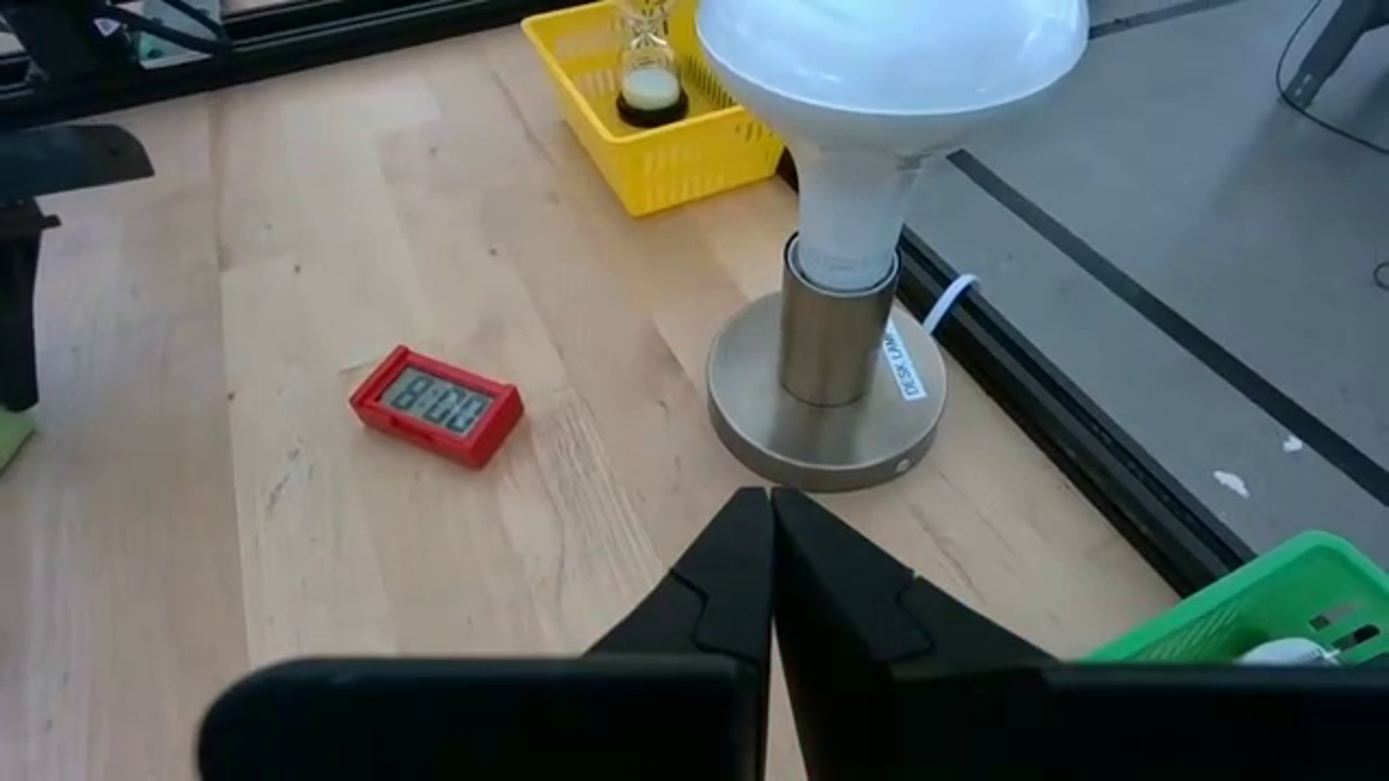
the red clock size along longest axis (centimetres)	6.5
the red clock width across (centimetres)	3.5
